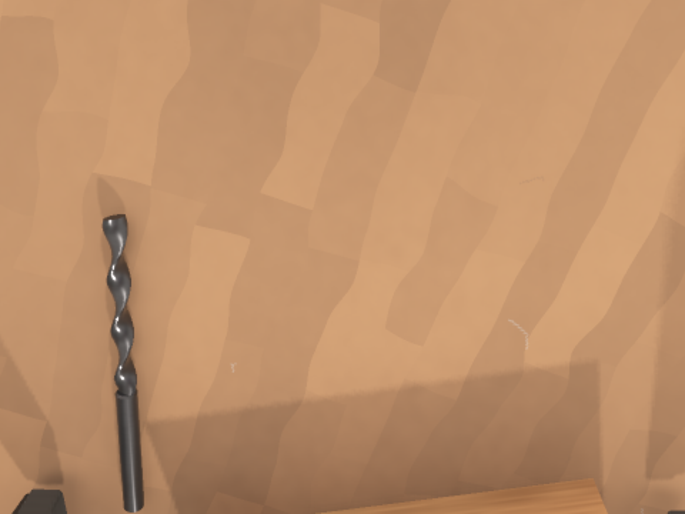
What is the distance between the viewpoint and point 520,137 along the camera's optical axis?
100mm

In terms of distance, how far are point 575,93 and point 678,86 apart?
0.014 metres

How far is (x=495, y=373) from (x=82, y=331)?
2.66 inches

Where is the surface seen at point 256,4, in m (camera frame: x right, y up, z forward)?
(-0.011, 0.033, 0.093)

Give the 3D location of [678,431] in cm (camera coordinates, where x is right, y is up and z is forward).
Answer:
(5.8, -3.0, 12.1)

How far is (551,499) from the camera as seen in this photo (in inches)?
4.83

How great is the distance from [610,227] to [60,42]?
8.2 centimetres

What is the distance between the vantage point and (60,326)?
0.115m

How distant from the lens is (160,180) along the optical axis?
4.10 inches

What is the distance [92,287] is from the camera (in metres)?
0.112

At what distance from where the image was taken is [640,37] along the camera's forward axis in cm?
9.3

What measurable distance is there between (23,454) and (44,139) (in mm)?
59

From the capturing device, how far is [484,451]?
124mm

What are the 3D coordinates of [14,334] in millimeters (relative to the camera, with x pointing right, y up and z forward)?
(-53, -13, 116)

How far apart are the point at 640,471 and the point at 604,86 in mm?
70

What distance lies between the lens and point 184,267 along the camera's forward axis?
11.0 centimetres

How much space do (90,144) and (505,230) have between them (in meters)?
0.062

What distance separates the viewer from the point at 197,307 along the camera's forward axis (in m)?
0.113
